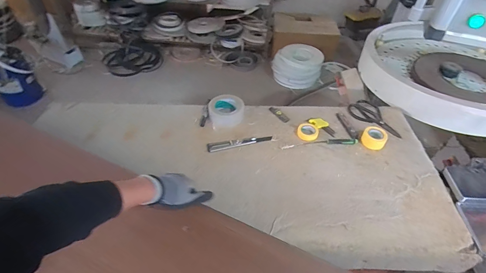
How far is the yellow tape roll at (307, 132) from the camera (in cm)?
88.1
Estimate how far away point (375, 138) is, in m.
0.827
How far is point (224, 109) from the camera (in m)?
0.903
